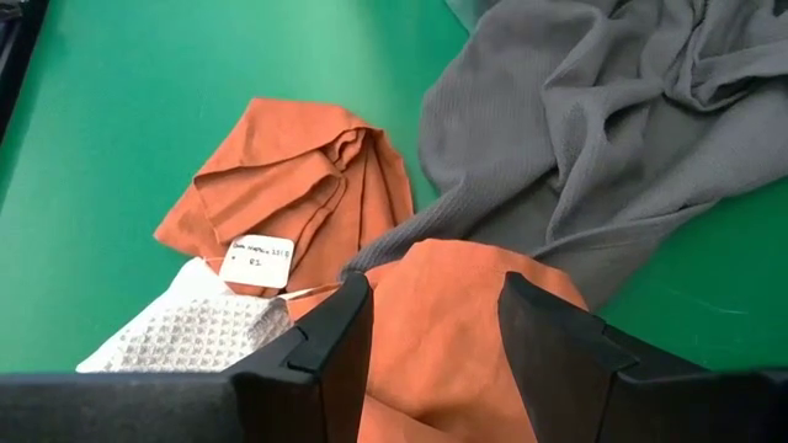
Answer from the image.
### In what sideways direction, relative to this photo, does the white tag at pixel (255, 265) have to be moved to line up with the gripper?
right

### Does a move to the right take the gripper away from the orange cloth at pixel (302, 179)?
yes

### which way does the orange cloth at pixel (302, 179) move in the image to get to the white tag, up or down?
down

